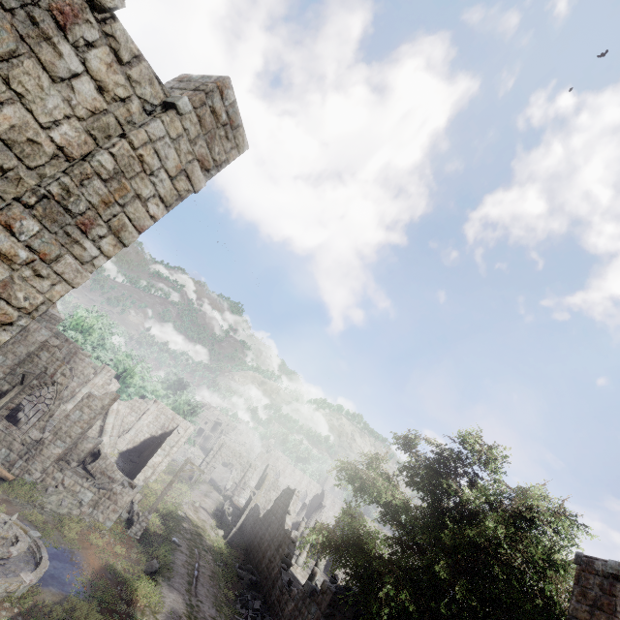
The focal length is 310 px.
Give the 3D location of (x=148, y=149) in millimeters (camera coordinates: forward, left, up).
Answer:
(4918, 2559, 2544)

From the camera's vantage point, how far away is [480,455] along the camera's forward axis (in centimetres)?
1420

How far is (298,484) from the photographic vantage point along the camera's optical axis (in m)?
78.4

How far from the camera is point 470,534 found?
1010 centimetres

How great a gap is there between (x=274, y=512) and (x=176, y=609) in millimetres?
16132

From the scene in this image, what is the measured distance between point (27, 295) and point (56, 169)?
1.80 metres

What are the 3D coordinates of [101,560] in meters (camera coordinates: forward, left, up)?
(14.30, 9.63, -11.56)

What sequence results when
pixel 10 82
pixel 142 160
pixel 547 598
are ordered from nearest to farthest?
pixel 10 82, pixel 142 160, pixel 547 598

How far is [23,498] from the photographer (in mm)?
14773

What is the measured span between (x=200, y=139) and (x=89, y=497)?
20726mm

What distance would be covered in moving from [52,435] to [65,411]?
575 inches

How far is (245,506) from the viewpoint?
131ft

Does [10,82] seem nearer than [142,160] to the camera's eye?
Yes

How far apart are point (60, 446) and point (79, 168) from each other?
19.7m

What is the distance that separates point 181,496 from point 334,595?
2328 centimetres

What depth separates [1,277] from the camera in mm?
3990

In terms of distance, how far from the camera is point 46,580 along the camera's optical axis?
37.0 ft

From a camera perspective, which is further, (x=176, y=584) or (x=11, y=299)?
(x=176, y=584)

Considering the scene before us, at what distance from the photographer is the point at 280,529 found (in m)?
25.7

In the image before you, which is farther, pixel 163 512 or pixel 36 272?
pixel 163 512

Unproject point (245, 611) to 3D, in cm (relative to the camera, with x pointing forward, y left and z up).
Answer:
(1838, 382, -1789)

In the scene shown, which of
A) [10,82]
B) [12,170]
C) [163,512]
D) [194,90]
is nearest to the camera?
[10,82]

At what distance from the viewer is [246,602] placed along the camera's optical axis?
19.3 meters
